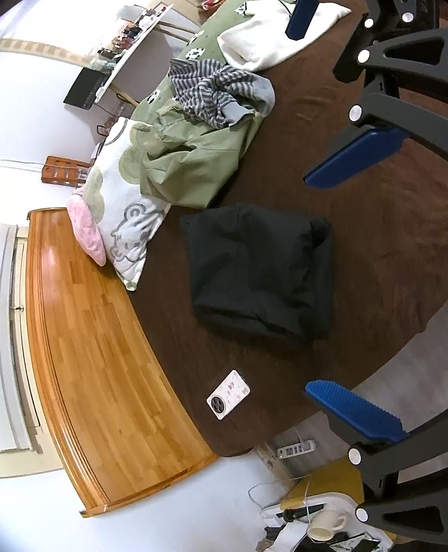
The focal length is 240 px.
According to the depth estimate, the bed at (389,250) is thirty-eight centimetres from the camera.
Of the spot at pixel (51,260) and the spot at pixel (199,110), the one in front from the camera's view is the spot at pixel (199,110).
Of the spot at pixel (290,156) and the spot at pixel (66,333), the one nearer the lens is the spot at pixel (290,156).
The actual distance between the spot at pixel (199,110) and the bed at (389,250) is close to sixty-six centimetres.
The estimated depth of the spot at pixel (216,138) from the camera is fifty-nine centimetres.
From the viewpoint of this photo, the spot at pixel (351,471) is fifty-seven centimetres away.
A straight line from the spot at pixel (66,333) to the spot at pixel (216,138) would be eighty centimetres long.
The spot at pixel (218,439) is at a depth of sixty-one centimetres.
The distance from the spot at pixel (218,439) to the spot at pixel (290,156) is eighty-three centimetres.
